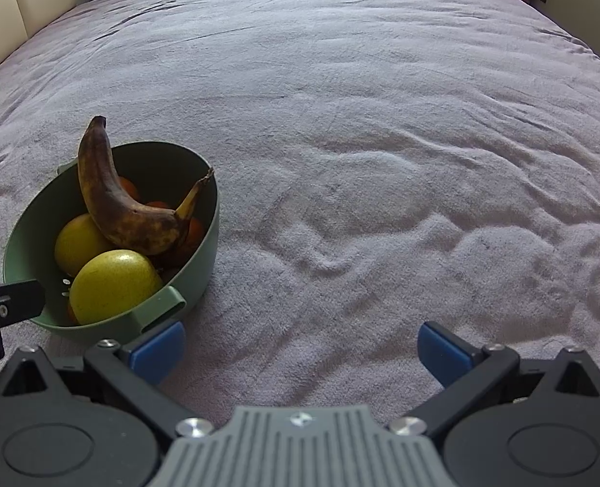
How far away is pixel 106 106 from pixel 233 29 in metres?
0.32

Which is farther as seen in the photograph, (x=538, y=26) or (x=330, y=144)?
(x=538, y=26)

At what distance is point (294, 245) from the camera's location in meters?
0.31

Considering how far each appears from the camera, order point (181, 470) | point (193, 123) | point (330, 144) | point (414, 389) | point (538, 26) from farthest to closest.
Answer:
point (538, 26) > point (193, 123) > point (330, 144) > point (414, 389) > point (181, 470)

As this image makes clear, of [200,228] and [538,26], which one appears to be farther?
[538,26]

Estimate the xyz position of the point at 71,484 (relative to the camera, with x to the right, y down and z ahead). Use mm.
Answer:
(-35, 37, 38)

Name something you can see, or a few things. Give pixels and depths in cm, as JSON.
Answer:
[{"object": "bowl", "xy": [201, 254], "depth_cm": 22.6}, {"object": "banana", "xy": [124, 207], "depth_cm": 25.5}, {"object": "apple", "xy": [114, 285], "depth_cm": 21.7}]

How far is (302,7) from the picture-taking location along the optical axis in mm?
718

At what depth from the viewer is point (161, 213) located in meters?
0.25

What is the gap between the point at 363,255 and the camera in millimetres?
298

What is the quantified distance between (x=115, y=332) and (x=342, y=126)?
324 millimetres

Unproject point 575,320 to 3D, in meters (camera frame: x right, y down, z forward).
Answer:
(0.238, 0.068, 0.243)

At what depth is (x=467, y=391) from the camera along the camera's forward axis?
0.07 m

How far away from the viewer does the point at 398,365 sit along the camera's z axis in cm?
24.1

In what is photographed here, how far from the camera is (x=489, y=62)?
20.57 inches

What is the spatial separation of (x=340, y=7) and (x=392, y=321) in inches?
29.76

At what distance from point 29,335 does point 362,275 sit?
0.31 m

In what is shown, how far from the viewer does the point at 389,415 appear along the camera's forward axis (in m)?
0.22
